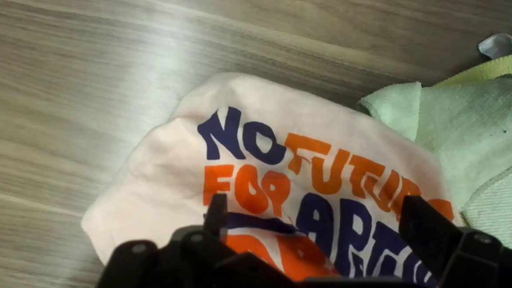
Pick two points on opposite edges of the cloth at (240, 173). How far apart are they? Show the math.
True span ≈ 21.4 cm
Opposite edges: (124, 163), (445, 193)
Span in pixels = √((445 - 124)² + (193 - 163)²) = 322 px
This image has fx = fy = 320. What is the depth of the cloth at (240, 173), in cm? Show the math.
Depth = focal length × true span / span in pixels = 320 × 21.4 / 322 = 21.3 cm
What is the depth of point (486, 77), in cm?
24.5
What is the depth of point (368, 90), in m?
0.26
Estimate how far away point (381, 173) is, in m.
0.21
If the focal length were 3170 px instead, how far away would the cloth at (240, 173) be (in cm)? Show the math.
Depth = focal length × true span / span in pixels = 3170 × 21.4 / 322 = 210.7 cm
